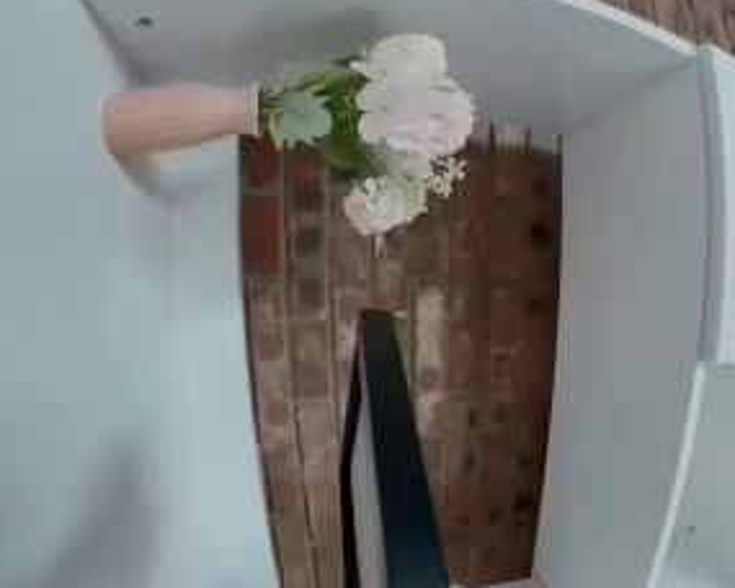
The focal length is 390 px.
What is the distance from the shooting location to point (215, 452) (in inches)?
17.89

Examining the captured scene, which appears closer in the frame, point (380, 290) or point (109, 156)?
point (109, 156)

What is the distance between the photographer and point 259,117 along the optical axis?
0.331 metres

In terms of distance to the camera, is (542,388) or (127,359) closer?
(127,359)

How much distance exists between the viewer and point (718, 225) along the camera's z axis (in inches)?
10.63

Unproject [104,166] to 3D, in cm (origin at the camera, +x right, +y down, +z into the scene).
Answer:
(-21.9, -11.7, 31.0)

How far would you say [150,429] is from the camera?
0.354 metres

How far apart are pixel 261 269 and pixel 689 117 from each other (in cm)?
52.7

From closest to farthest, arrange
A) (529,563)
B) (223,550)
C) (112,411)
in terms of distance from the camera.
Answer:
1. (112,411)
2. (223,550)
3. (529,563)

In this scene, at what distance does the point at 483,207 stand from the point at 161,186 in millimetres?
429

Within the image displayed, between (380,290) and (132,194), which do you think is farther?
(380,290)

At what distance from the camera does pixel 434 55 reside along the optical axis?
271 millimetres

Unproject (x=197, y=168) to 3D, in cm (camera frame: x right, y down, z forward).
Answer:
(-20.1, -15.5, 46.6)

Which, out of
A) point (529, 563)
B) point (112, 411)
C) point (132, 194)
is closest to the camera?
point (112, 411)

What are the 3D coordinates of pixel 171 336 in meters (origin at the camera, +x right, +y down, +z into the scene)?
(-0.226, 0.041, 0.434)

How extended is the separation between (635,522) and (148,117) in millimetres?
610

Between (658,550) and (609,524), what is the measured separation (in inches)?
3.13

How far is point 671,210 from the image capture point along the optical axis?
324mm

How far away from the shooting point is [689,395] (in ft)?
0.917

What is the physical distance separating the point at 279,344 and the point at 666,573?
0.722 metres

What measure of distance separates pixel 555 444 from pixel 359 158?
464 millimetres

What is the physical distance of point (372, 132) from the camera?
263 mm

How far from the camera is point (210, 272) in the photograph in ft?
1.520
